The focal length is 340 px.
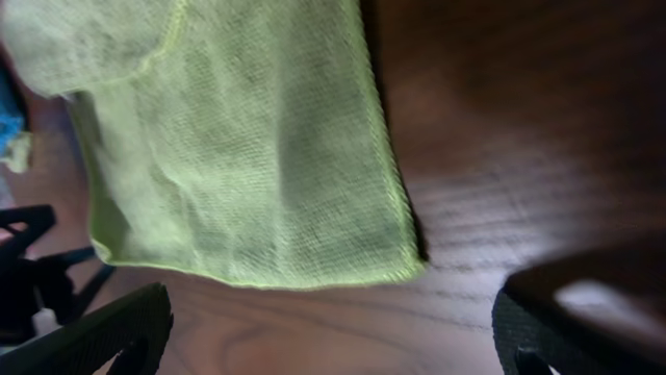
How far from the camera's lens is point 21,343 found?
26.0 centimetres

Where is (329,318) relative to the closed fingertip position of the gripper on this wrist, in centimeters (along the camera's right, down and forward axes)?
(0.0, 2.2, 5.1)

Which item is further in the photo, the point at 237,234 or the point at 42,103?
the point at 42,103

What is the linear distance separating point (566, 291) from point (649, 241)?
2.1cm

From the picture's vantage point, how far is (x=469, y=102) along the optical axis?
0.083 metres

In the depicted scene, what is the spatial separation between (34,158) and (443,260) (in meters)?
0.561

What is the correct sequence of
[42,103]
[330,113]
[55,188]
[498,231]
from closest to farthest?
[498,231] → [330,113] → [42,103] → [55,188]

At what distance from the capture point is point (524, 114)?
7.7 centimetres

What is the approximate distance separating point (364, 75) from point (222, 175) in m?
0.089

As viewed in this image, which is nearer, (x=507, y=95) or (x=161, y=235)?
(x=507, y=95)

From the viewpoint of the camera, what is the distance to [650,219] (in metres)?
0.068

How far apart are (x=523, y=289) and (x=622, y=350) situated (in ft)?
0.092

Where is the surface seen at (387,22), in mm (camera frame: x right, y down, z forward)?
(16, -44, 90)

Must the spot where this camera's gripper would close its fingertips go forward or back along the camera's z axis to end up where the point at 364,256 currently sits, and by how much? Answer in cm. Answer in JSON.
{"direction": "forward", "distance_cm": 2.3}

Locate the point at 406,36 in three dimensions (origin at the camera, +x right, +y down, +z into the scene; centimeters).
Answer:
(2.0, -3.9, 8.8)

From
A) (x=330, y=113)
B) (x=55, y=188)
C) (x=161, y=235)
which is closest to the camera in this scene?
(x=330, y=113)

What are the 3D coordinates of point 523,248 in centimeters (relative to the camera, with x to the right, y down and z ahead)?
(5.0, 1.6, 8.6)

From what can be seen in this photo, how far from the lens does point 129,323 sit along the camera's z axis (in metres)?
0.076

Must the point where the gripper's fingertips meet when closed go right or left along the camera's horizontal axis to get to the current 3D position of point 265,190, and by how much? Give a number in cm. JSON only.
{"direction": "left", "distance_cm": 2.7}

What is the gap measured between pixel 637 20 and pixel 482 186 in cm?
4.3

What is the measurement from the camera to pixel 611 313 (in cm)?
7.7

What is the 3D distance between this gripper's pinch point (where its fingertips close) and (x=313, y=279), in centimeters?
3.8

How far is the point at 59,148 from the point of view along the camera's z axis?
0.352m

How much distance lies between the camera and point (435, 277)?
0.105 metres

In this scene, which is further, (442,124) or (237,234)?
(237,234)

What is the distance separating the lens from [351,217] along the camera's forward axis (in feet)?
0.387

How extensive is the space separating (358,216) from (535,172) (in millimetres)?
55
